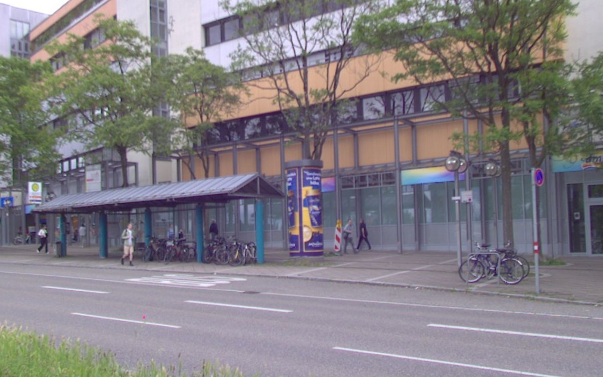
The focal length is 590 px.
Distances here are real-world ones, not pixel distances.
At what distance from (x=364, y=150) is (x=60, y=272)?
54.9 feet

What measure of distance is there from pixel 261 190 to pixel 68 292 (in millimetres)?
11635

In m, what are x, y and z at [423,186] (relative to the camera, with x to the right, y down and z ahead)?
(6.27, -0.07, 30.88)

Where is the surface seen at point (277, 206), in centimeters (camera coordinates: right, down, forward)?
(-144, 110, 3576)

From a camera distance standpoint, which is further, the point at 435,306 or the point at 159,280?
the point at 159,280

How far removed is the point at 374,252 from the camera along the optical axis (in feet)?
99.8

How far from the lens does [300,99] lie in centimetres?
3001

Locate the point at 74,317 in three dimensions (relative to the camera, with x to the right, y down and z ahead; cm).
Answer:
(-413, 228, 1056)

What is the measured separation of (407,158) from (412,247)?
4496mm

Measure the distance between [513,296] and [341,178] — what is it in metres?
16.7

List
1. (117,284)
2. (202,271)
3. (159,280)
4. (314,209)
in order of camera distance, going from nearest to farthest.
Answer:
(117,284) → (159,280) → (202,271) → (314,209)

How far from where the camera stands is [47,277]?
21379 mm

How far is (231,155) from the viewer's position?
124ft

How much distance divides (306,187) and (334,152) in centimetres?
986

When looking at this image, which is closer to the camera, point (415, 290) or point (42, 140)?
point (415, 290)

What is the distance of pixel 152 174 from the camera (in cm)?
4246

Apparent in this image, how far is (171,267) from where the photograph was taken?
80.6ft

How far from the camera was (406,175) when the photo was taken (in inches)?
1130

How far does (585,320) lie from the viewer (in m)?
10.9

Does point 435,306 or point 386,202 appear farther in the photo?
point 386,202

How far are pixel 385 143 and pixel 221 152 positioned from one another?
440 inches

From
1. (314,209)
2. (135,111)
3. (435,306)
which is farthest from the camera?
(135,111)

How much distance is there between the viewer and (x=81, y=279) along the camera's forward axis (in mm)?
20630
